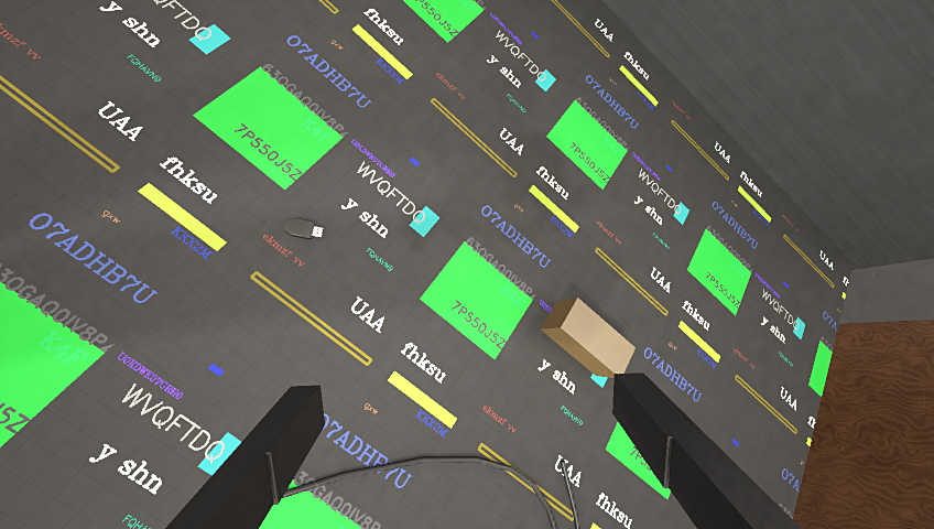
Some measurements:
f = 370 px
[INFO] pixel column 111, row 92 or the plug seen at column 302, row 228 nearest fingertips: The plug seen at column 302, row 228
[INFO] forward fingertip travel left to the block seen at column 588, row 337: 19cm
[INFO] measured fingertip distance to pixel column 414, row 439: 20cm
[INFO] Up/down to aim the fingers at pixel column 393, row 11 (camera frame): Up
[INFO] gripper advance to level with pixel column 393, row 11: 29cm
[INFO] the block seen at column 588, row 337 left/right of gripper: Right
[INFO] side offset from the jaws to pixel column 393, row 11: 7cm left
